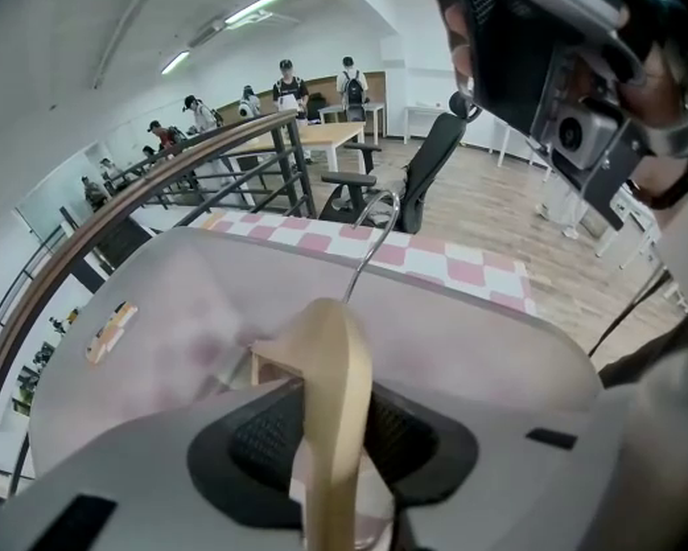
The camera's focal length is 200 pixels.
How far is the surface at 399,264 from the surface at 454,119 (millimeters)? Straight line: 855 mm.
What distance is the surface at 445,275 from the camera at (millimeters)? 421 mm, roughly.
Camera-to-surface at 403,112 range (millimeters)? I'd estimate 3514 mm.
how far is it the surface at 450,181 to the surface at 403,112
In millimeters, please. Around 2401 mm, point to point.
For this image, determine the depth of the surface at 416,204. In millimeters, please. The surface at 416,204 sits about 1077 mm away.
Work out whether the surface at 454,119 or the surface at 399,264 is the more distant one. I think the surface at 454,119.
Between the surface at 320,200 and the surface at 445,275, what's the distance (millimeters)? Roughly 2272 mm.
